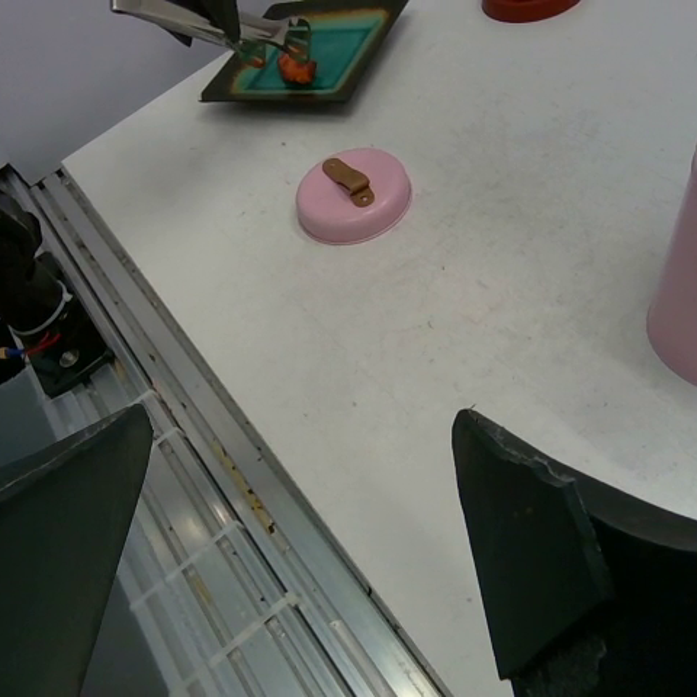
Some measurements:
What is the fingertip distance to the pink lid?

15.2 in

